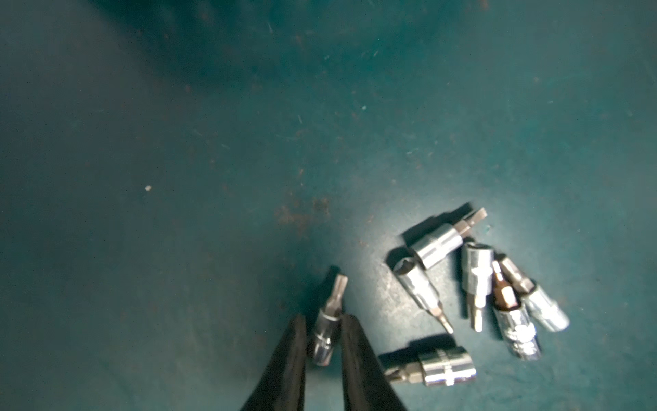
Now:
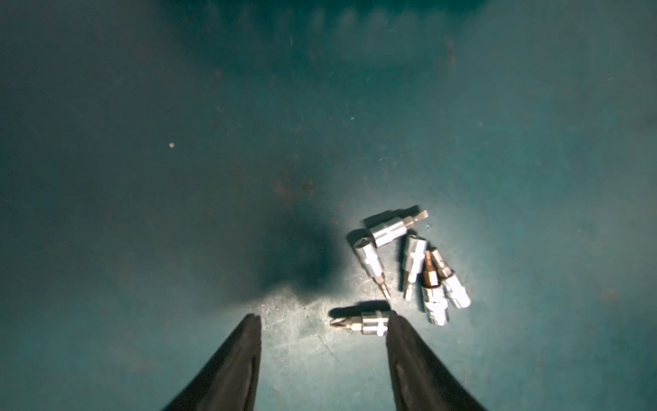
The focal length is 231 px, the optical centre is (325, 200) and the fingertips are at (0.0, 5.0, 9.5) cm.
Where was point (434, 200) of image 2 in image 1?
[490, 192]
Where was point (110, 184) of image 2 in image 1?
[84, 248]
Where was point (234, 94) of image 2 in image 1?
[211, 110]
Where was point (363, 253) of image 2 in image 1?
[409, 281]
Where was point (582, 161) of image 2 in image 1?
out of view
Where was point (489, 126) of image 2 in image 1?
[549, 78]
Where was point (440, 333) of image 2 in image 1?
[527, 364]
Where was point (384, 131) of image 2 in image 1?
[408, 114]
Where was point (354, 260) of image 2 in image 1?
[397, 289]
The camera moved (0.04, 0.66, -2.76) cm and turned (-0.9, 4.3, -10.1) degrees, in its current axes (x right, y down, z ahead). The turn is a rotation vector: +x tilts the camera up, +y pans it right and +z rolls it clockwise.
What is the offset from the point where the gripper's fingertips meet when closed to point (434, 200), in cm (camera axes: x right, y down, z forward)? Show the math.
Same point in image 1: (490, 192)
Lens distortion: small
Without the rotation = (490, 192) rotated by (0.9, -4.3, 10.1) degrees = (464, 215)
Parallax in x = 464 - 434 = 30 px
Pixels from centre = 464 - 325 = 139 px
Depth = (focal length × move right - pixels from centre × move ahead) / parallax = (231 × 0.04 - 139 × (-2.76)) / 30 = (9.24 - (-383.64)) / 30 = 392.88 / 30 = 13.1 cm
Right of the camera = (x - centre x) × depth / focal length = (434 - 325) × 13.1 / 231 = 6.2 cm
Down from the camera = (y - centre y) × depth / focal length = (200 - 200) × 13.1 / 231 = 0.0 cm
Offset = (right, down, depth) - fingertips = (6.2, 0.0, 13.1) - (0.0, 5.0, 9.5) = (6.2, -5.0, 3.6) cm
Is that point where the fingertips would close? no
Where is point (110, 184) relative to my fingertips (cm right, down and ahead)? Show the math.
Same point in image 1: (84, 248)
Lens distortion: small
Without the rotation = (84, 248) rotated by (0.9, -4.3, 10.1) degrees = (40, 200)
Parallax in x = 40 - 110 = -70 px
Pixels from centre = 40 - 325 = -285 px
Depth = (focal length × move right - pixels from centre × move ahead) / parallax = (231 × 0.04 - (-285) × (-2.76)) / (-70) = (9.24 - 786.6) / (-70) = -777.36 / (-70) = 11.1 cm
Right of the camera = (x - centre x) × depth / focal length = (110 - 325) × 11.1 / 231 = -10.3 cm
Down from the camera = (y - centre y) × depth / focal length = (184 - 200) × 11.1 / 231 = -0.8 cm
Offset = (right, down, depth) - fingertips = (-10.3, -0.8, 11.1) - (0.0, 5.0, 9.5) = (-10.3, -5.8, 1.6) cm
Is that point where the fingertips would close? no
